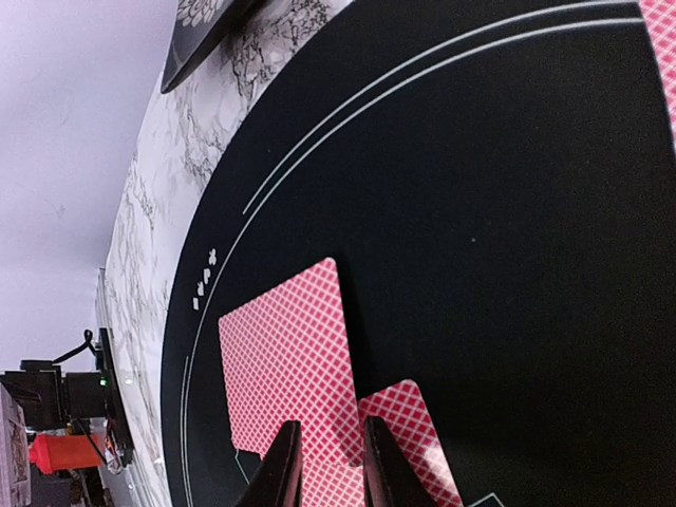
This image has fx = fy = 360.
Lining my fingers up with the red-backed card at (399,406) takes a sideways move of 1.8 centimeters right.
